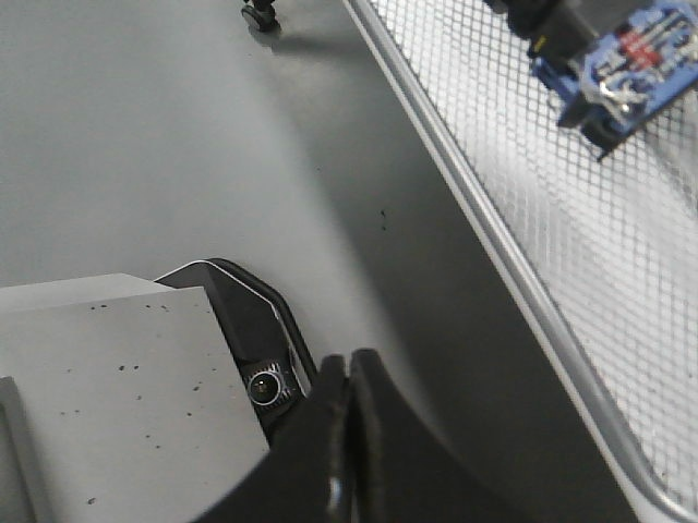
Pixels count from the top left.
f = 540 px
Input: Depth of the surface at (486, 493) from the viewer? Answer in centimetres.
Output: 6.4 cm
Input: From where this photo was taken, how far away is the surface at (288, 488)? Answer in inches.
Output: 2.6 in
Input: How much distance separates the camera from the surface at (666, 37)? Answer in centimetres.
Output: 14.3 cm
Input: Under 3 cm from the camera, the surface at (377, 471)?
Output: No
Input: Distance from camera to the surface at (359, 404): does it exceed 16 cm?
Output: No
